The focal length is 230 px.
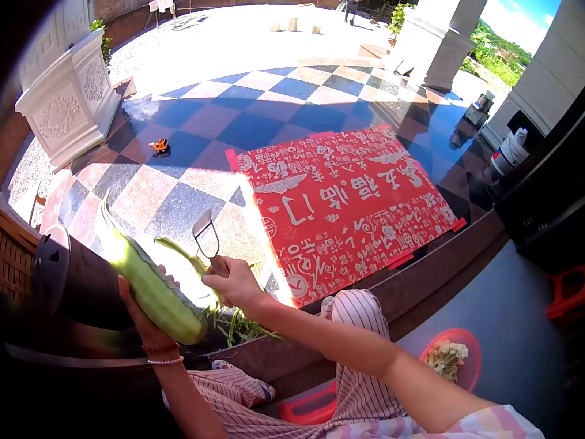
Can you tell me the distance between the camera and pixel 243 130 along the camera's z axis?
1208 mm

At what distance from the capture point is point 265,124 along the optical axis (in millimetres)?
1252

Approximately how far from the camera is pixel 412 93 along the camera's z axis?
1.977 m

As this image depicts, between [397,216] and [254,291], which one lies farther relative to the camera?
[397,216]

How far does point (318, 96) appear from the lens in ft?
4.846

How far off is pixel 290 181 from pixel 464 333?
1.014 meters

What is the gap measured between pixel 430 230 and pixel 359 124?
0.835m

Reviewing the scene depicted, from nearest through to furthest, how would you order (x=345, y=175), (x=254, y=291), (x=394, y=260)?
(x=254, y=291) < (x=394, y=260) < (x=345, y=175)

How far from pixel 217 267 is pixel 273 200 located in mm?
679

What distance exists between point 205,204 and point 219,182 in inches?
5.29

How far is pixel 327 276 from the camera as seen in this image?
2.730 ft

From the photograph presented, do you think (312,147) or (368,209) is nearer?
(368,209)

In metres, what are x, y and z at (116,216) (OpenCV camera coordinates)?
(-0.890, -0.019, 0.869)

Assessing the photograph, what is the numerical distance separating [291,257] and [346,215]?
0.315m

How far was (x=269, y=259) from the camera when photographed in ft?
2.799

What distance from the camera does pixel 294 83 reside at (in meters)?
1.596

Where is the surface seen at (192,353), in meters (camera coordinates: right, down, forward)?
(-0.361, 0.451, 0.619)

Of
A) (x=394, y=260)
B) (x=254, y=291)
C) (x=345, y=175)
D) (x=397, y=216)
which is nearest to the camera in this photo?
(x=254, y=291)

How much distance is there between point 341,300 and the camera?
0.360m

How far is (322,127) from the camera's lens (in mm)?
1297

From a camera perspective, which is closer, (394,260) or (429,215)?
(394,260)

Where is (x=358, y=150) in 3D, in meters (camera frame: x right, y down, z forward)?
(0.368, -0.396, 1.209)

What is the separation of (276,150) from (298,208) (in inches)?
14.82
